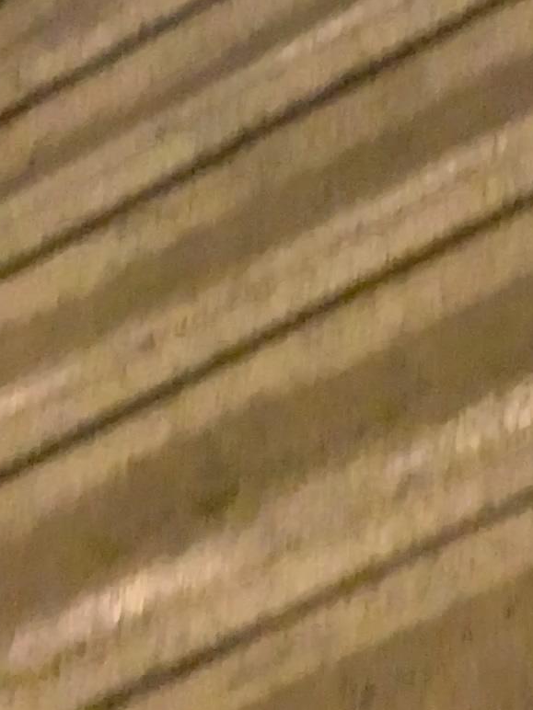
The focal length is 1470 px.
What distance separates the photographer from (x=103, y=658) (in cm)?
153

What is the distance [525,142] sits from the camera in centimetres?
169

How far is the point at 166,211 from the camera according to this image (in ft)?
6.48

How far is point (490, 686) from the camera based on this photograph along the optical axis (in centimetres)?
127

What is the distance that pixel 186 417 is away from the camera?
1746mm

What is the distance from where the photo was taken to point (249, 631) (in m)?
1.54

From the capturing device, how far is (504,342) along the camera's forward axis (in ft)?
5.00

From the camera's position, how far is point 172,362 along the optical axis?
69.0 inches

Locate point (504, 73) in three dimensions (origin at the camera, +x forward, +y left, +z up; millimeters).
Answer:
(1758, -287, 341)

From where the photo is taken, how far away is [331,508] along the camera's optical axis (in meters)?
1.44
